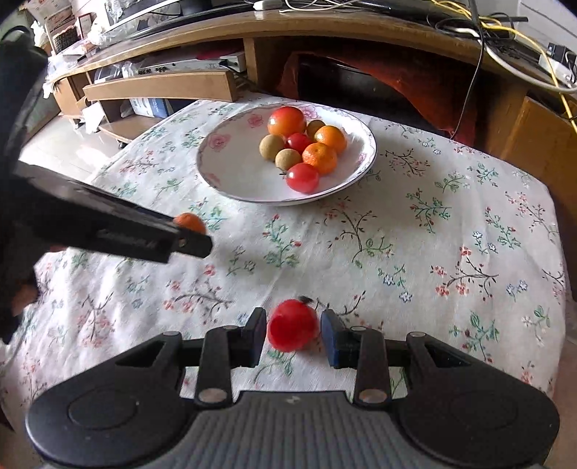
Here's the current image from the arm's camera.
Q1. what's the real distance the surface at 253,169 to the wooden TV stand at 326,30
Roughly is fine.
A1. 220 mm

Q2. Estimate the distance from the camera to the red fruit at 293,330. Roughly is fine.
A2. 130 mm

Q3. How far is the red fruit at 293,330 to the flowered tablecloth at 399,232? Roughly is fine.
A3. 140 mm

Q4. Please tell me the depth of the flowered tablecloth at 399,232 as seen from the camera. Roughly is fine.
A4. 221 mm

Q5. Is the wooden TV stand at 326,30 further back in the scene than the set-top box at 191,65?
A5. no

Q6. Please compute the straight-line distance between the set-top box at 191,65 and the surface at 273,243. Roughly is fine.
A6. 441 mm

